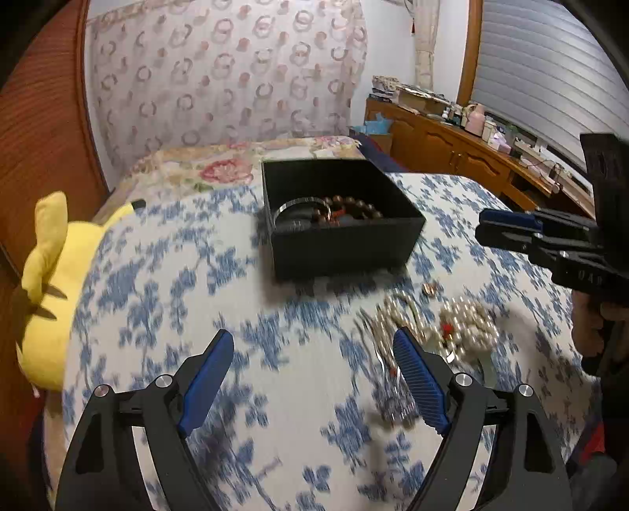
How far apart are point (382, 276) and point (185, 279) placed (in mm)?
180

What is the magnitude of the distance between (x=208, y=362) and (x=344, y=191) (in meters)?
0.250

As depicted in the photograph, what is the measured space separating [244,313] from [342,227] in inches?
3.89

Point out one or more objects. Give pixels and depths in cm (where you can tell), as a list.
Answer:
- black open box (342, 236): 17.8 cm
- clear bangle (299, 205)
- yellow plush toy (51, 291)

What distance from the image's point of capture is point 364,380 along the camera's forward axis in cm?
15.0

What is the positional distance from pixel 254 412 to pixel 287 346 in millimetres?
53

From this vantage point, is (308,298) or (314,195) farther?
(314,195)

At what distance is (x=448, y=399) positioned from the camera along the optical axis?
0.210ft

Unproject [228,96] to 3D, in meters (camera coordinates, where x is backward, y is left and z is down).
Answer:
(-1.481, 0.680, -1.359)

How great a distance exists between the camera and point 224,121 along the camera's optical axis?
5.322 feet

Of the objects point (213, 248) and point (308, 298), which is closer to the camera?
point (308, 298)

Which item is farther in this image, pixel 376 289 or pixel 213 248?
pixel 213 248

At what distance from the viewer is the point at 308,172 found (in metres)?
0.260

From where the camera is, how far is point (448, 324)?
0.166 meters

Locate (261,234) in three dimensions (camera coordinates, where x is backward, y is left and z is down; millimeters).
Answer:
(-246, 55, -35)

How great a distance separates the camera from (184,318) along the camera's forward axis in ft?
0.563

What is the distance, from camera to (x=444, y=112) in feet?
4.500

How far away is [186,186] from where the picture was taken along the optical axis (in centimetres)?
85.9
